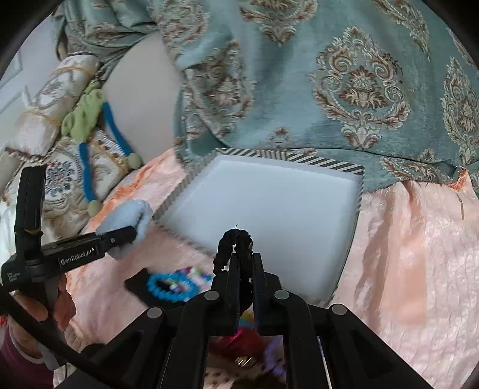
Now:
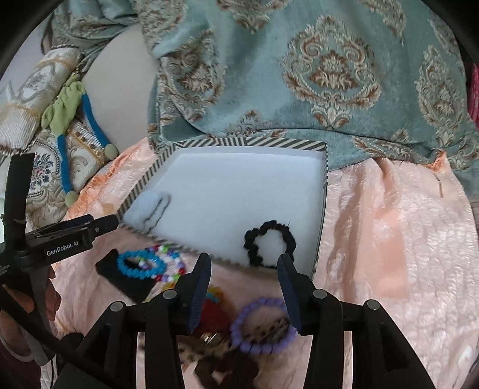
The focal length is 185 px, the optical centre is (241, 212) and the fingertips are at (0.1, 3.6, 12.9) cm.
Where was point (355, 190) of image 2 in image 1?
[384, 217]
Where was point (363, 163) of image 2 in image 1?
[392, 188]
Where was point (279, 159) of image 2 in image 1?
[315, 177]
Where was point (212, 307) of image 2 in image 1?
[246, 333]
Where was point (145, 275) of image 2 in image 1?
[178, 299]
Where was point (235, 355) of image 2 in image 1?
[267, 378]
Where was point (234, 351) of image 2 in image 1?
[266, 374]
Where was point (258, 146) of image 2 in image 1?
[296, 162]
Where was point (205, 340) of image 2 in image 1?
[239, 364]
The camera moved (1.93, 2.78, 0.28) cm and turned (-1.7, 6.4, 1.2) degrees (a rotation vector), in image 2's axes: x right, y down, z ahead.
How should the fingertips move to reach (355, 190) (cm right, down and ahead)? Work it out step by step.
In image 1: (384, 217)
Lens distortion: too large to triangulate
Depth ≈ 22.4 cm
Right of the camera ≈ 16.2 cm
Down from the camera ≈ -3.2 cm
Offset = (right, down, depth) - fingertips = (16.2, -3.2, 22.4) - (0.1, 3.6, 12.9) = (16.1, -6.8, 9.5) cm
Would closing now pinch that exact spot? no
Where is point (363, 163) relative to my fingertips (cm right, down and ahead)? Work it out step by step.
In image 1: (392, 188)
Lens distortion: too large to triangulate
Depth ≈ 24.2 cm
Right of the camera ≈ 19.6 cm
Down from the camera ≈ -8.0 cm
Offset = (right, down, depth) - fingertips = (19.6, -8.0, 24.2) - (0.1, 3.6, 12.9) = (19.5, -11.6, 11.3) cm
Would closing now pinch that exact spot? no
